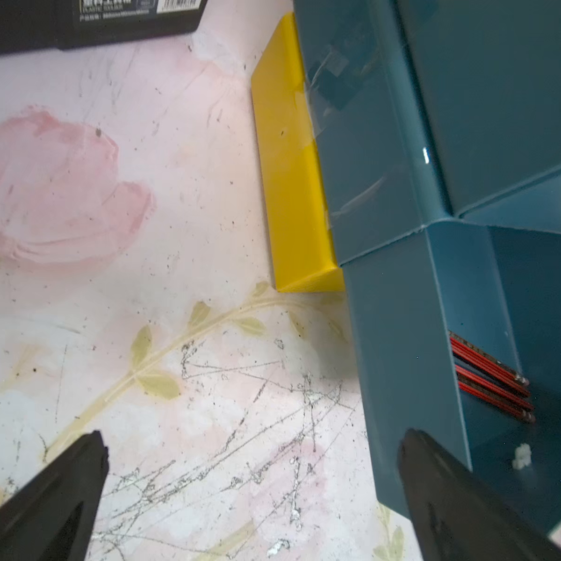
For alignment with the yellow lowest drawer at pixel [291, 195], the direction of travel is right.
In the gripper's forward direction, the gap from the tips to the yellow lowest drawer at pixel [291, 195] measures 6.8 in.
